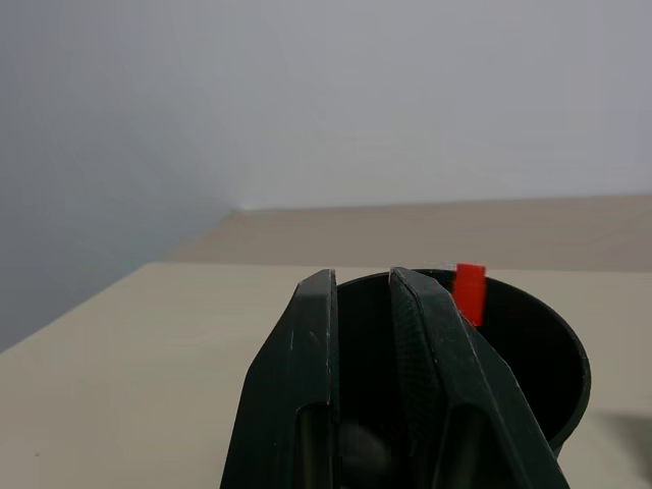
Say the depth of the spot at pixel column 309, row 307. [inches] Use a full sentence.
The camera is separated from the spot at pixel column 309, row 307 by 3.0 inches.
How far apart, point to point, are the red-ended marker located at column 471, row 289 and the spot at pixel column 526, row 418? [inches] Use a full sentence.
The real-world distance between the red-ended marker located at column 471, row 289 and the spot at pixel column 526, row 418 is approximately 3.3 inches.
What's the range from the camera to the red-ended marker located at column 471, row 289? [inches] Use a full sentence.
The range from the camera to the red-ended marker located at column 471, row 289 is 5.5 inches.
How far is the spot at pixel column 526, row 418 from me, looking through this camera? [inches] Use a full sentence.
From where the picture was taken, the spot at pixel column 526, row 418 is about 2.3 inches away.
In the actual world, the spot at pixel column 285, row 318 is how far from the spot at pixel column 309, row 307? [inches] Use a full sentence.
From the spot at pixel column 285, row 318 to the spot at pixel column 309, row 307 it is 0.2 inches.
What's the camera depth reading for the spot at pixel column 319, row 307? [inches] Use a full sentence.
From the lens, the spot at pixel column 319, row 307 is about 3.0 inches away.
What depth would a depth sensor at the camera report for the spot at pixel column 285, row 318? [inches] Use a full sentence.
The photo places the spot at pixel column 285, row 318 at a depth of 2.9 inches.
